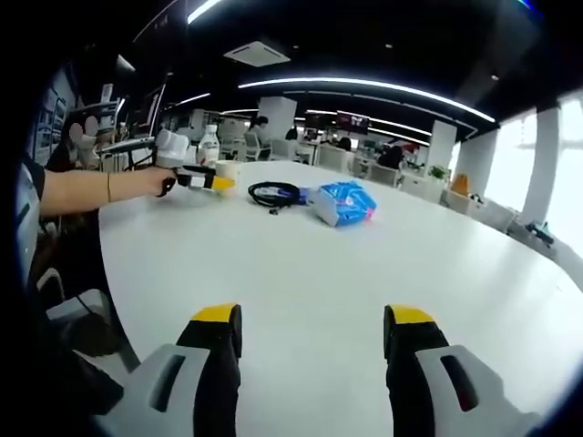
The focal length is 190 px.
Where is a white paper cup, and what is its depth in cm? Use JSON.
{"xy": [228, 168], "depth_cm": 42.0}
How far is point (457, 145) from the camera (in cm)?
382.9
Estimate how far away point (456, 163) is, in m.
3.931
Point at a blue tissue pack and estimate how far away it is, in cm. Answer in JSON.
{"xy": [342, 204], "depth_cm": 40.4}
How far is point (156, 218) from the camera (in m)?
0.296
